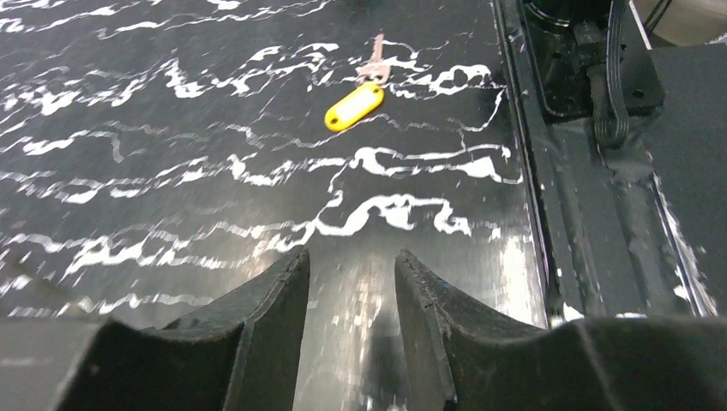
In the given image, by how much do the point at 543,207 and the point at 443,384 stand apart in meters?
0.188

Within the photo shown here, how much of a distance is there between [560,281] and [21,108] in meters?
0.502

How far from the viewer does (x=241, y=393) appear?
63 millimetres

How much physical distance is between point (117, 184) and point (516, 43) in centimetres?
33.4

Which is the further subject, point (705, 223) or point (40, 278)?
point (40, 278)

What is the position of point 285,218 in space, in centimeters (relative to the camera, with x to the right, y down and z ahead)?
(-4.9, 0.7, 25.6)

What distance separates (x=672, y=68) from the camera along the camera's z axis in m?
0.240

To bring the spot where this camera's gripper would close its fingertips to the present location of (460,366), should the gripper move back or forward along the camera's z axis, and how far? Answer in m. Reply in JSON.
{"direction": "back", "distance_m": 0.092}

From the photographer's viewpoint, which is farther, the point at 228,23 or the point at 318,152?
the point at 228,23

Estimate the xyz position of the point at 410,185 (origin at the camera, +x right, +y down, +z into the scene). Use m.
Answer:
(0.035, -0.016, 0.246)

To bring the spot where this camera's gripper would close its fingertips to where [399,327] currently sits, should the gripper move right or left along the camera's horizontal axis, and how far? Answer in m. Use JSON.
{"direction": "right", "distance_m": 0.027}

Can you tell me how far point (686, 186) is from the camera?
0.209 meters

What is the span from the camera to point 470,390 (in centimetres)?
5.7

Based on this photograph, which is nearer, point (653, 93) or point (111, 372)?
point (111, 372)

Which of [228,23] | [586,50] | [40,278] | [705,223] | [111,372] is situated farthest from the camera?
[228,23]

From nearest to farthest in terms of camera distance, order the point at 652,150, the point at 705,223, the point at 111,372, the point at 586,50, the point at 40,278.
the point at 111,372
the point at 705,223
the point at 652,150
the point at 586,50
the point at 40,278

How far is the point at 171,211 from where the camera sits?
0.278m

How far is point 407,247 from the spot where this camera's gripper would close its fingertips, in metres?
0.087

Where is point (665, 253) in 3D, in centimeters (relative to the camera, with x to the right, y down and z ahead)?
(16.9, 2.4, 20.1)

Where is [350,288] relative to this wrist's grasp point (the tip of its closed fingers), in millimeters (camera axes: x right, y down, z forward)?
(-2, 31, 77)

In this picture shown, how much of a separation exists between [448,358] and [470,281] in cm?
15.8

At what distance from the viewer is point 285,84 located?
30.7cm

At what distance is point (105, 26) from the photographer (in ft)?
1.305

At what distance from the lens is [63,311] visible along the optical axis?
0.263m

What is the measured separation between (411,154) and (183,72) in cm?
23.4

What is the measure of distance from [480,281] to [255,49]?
0.897 ft

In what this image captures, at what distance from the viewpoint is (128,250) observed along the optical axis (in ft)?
0.893
